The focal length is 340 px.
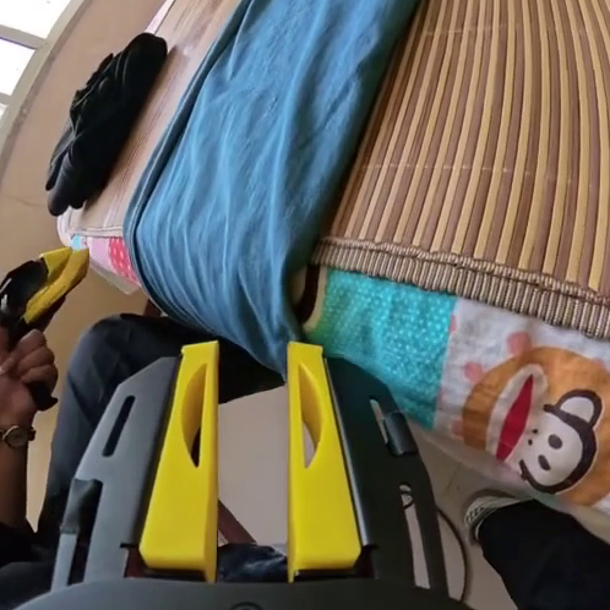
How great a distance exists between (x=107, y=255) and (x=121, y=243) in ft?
0.23

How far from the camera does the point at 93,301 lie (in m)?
1.08

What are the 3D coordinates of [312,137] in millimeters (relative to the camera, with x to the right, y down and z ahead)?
(5, -75, 147)

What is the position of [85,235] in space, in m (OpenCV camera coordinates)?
(-0.329, -0.117, 0.453)

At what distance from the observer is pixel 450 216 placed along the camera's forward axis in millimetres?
111

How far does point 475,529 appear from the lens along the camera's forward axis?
403mm

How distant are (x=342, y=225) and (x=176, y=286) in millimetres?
129

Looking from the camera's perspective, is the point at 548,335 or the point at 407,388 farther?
the point at 407,388

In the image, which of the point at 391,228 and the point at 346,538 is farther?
the point at 391,228

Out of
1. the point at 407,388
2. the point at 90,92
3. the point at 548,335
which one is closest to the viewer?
the point at 548,335

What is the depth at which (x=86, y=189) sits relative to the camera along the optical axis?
17.88 inches

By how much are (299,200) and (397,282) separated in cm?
5.4

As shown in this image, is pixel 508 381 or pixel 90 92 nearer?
pixel 508 381

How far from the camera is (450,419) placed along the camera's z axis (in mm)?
114

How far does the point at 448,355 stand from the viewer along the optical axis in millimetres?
109

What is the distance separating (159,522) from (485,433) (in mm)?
106

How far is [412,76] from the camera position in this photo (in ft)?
0.45

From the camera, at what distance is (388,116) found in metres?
0.14

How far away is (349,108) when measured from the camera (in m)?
0.14

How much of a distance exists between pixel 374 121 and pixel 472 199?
6.2cm

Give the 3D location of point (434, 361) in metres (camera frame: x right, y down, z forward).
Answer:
(0.044, 0.018, 0.113)

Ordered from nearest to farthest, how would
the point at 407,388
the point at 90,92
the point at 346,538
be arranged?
the point at 346,538
the point at 407,388
the point at 90,92

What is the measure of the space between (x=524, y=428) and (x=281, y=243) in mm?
112
